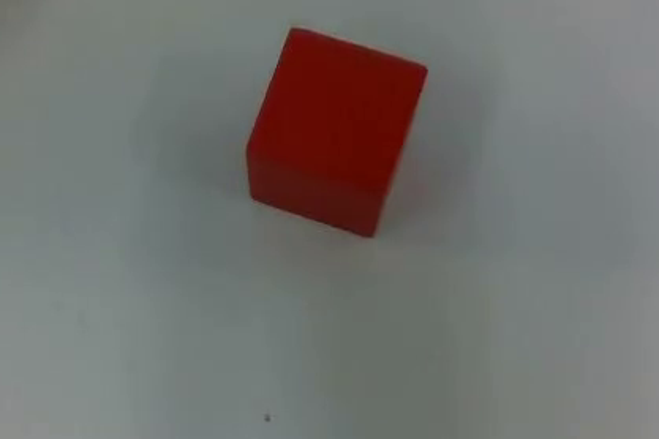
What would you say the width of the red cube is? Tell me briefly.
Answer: About 0.050 meters across.
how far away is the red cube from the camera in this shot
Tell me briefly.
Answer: Its depth is about 0.322 meters.
